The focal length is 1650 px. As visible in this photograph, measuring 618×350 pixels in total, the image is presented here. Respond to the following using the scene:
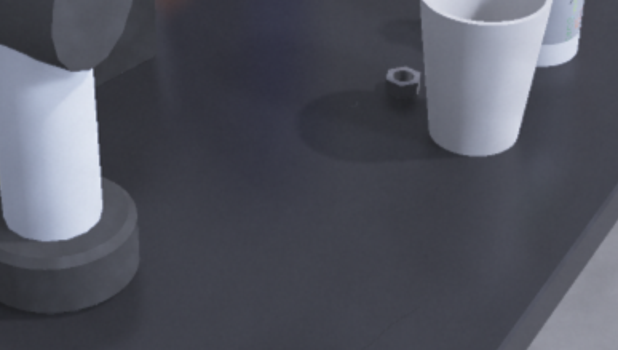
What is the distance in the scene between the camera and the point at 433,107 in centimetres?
93.2

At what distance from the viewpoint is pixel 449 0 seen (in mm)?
937

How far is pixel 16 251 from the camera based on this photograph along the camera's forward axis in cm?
79.9

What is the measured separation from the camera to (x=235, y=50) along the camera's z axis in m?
1.027

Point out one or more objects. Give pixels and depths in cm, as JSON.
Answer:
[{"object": "cup", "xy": [481, 55], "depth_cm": 88.8}, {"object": "nut", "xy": [403, 83], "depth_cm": 97.8}]

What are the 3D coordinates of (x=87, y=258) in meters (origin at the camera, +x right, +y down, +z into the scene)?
(-0.108, 0.040, 0.800)

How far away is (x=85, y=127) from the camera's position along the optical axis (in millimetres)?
784

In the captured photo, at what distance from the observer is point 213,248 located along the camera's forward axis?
0.861m

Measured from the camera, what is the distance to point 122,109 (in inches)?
38.17

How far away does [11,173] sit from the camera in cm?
79.0
